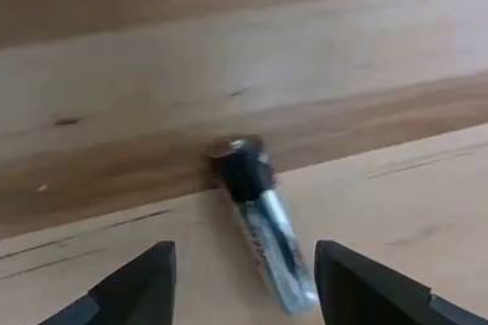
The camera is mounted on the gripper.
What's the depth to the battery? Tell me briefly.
About 4.4 inches.
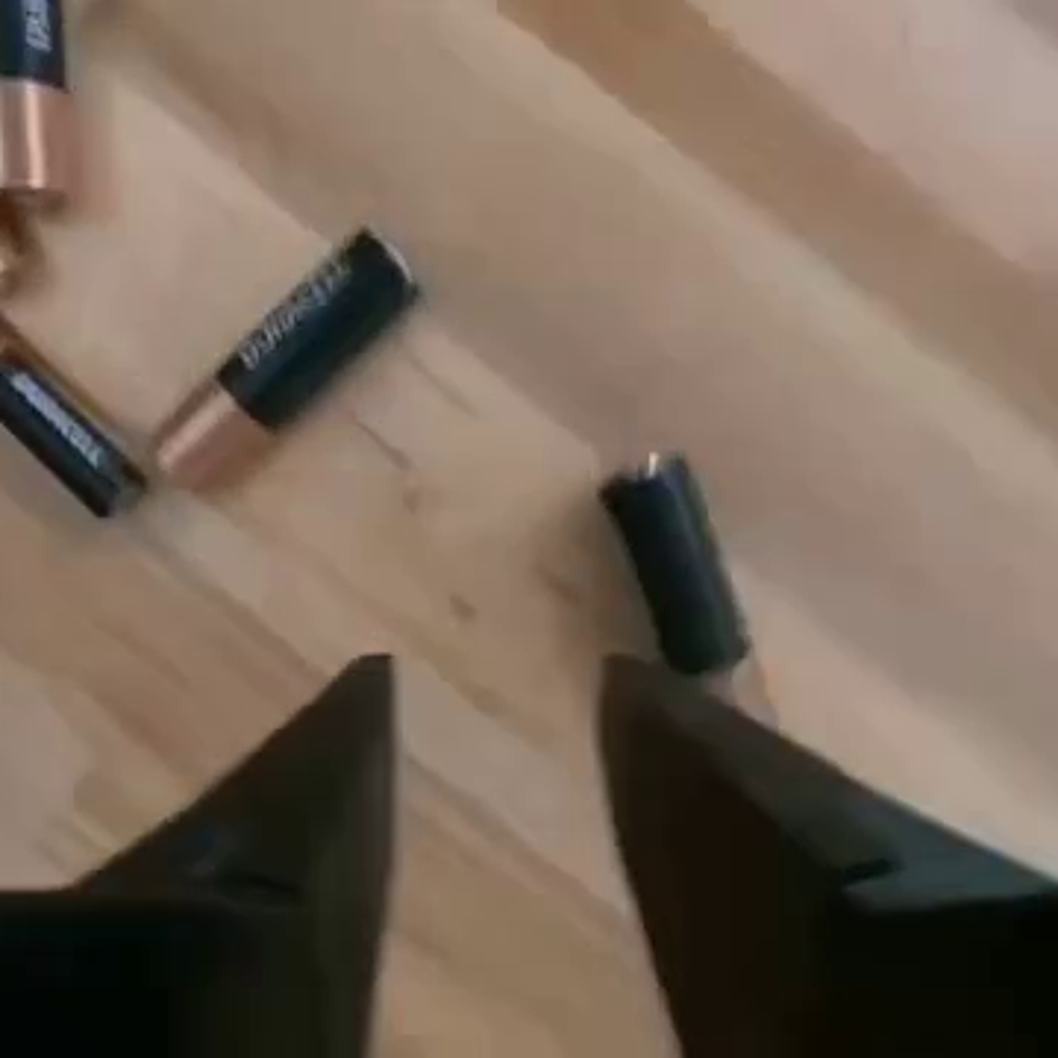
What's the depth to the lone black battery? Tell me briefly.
About 5.8 inches.
